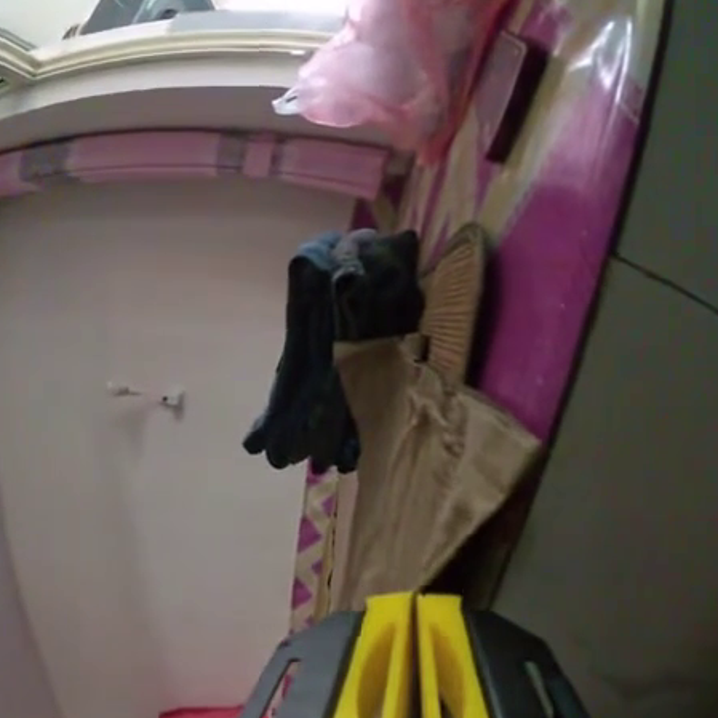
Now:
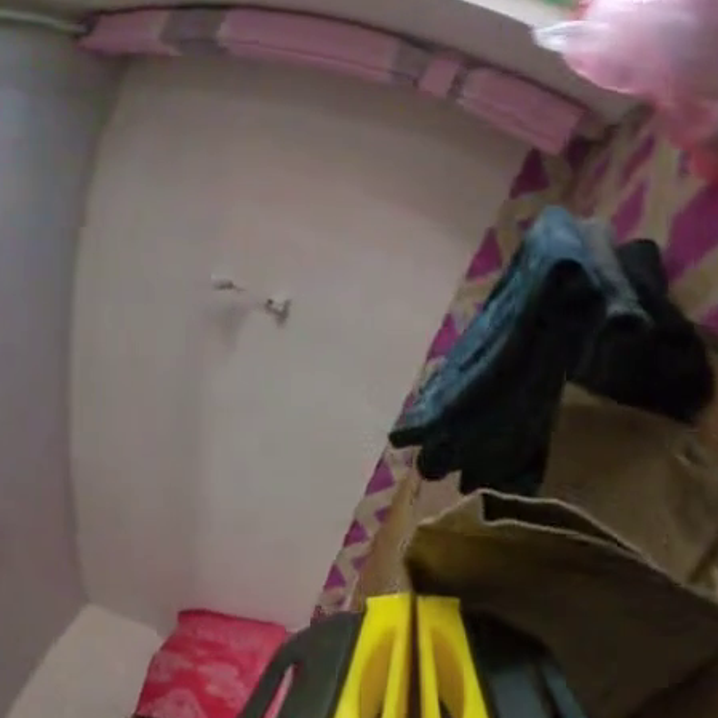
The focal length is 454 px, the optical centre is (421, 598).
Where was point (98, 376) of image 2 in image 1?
[31, 507]
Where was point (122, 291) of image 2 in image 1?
[35, 424]
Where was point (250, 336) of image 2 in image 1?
[154, 435]
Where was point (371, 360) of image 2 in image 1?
hidden
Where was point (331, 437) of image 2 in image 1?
[251, 509]
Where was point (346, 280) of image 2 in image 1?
[226, 365]
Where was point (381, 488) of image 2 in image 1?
[311, 543]
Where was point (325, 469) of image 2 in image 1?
[254, 541]
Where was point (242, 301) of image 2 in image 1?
[140, 403]
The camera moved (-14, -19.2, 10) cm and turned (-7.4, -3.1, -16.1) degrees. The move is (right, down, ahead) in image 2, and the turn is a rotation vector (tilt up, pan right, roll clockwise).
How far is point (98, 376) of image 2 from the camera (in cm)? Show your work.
Match in image 1: (31, 507)
Lens distortion: too large to triangulate
Depth by eye ≈ 213.5 cm
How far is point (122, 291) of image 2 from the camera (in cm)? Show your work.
Match in image 1: (35, 424)
Lens distortion: too large to triangulate
Depth by eye ≈ 178.7 cm
